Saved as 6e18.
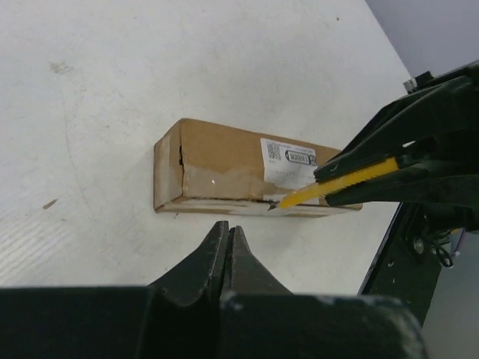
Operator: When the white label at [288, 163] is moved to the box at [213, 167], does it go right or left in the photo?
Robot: left
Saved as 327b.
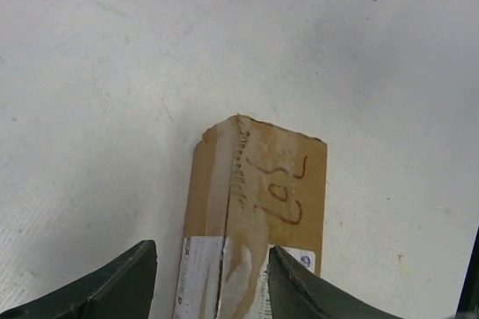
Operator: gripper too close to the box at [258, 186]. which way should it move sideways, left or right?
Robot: left
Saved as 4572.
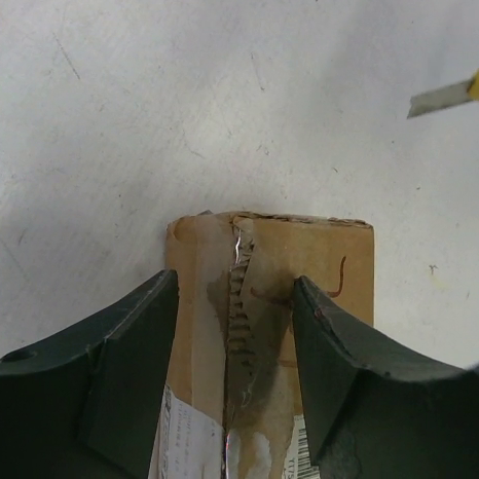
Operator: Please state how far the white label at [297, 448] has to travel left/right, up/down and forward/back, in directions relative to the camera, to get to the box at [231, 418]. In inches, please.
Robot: 1.0 inches left / 0.7 inches up / 0.5 inches back
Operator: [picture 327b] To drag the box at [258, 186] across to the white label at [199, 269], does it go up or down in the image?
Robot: down
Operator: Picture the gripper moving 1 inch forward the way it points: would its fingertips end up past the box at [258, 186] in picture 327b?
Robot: no
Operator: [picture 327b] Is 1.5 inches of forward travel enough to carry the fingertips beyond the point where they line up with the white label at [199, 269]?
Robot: yes
